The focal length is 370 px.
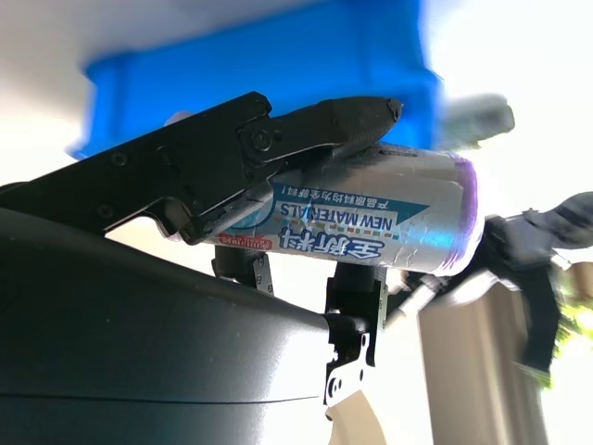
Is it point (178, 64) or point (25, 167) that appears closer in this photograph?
point (178, 64)

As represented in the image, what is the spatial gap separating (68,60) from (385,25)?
0.722 ft

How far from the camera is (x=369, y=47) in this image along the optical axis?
20.0 centimetres

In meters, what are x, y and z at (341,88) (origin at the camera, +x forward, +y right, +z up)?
(0.197, 0.020, 0.073)

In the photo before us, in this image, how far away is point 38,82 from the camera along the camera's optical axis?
10.81 inches

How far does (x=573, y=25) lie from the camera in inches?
9.59

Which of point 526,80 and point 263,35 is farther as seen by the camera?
point 526,80

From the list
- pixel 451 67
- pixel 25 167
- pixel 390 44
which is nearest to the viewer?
pixel 390 44

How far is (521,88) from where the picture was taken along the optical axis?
315 mm

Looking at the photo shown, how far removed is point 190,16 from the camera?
0.727ft

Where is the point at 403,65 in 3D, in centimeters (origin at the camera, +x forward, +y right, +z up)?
(19.3, 5.3, 8.4)

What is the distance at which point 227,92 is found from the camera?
217mm

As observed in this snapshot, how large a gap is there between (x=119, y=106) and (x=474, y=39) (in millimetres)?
246

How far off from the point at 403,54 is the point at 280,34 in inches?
2.97

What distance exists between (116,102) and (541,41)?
0.299 m

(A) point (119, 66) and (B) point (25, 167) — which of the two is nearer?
(A) point (119, 66)

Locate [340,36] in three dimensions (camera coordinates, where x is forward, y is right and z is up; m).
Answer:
(0.207, 0.021, 0.106)

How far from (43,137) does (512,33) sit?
1.356ft

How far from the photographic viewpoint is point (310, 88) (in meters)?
0.202

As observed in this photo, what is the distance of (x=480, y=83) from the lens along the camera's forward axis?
305 mm

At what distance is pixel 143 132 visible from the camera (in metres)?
0.226

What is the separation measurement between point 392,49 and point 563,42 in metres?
0.156

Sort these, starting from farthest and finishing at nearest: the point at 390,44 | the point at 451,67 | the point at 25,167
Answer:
the point at 25,167, the point at 451,67, the point at 390,44
